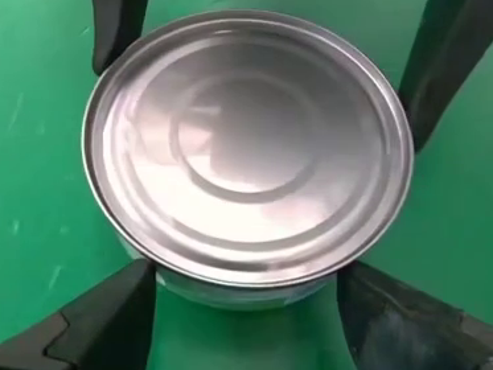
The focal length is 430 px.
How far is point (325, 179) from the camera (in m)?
0.103
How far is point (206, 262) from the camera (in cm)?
9.6
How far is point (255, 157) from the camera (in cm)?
10.6
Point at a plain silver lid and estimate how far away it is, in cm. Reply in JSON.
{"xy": [247, 142], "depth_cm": 10.8}
